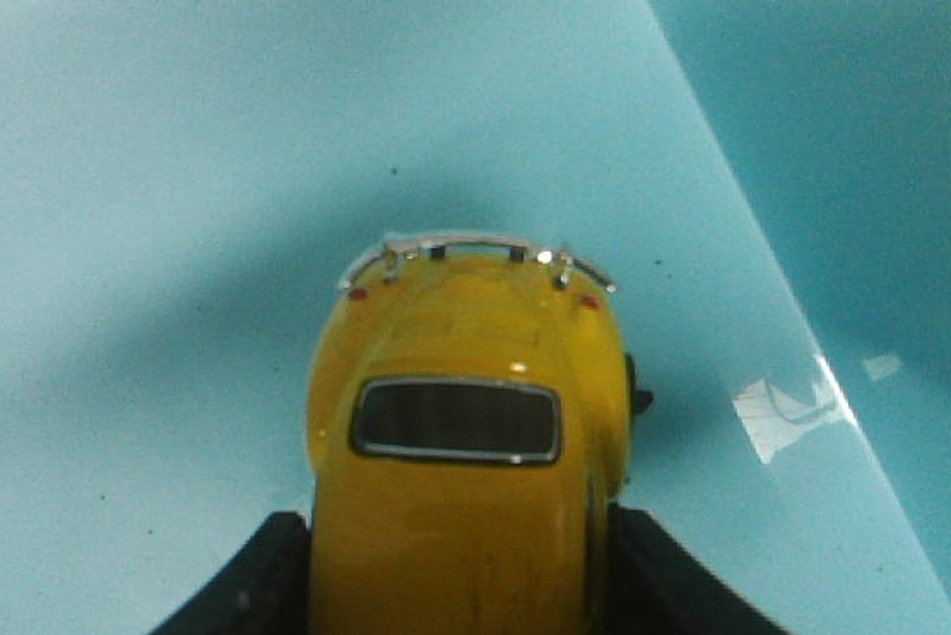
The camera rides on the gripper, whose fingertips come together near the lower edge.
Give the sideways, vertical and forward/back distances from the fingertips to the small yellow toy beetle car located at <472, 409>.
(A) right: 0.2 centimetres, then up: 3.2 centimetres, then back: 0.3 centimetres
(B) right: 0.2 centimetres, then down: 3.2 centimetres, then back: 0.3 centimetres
A
